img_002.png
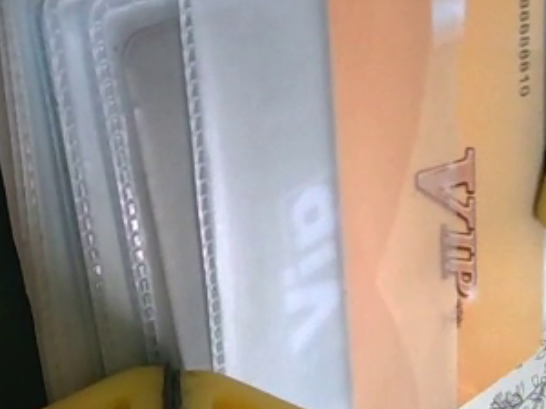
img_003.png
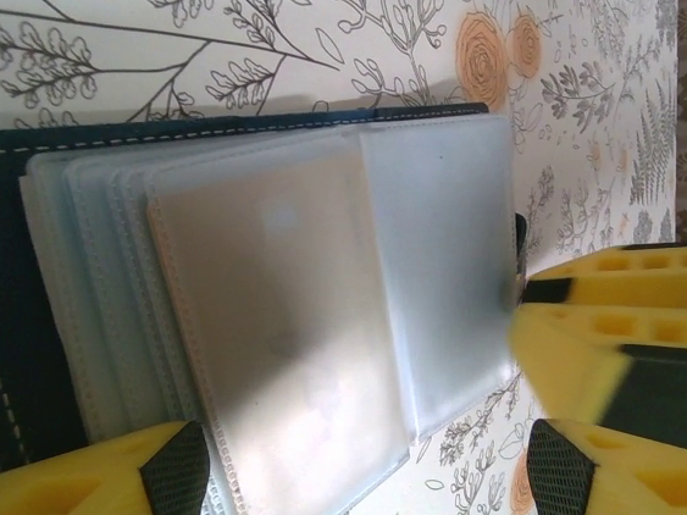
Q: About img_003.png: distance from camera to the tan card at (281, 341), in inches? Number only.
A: 4.1
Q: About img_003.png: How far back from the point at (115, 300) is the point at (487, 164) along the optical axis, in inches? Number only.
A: 2.9
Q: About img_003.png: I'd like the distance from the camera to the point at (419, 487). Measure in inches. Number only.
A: 6.7
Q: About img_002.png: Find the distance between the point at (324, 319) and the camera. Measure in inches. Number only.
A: 4.3
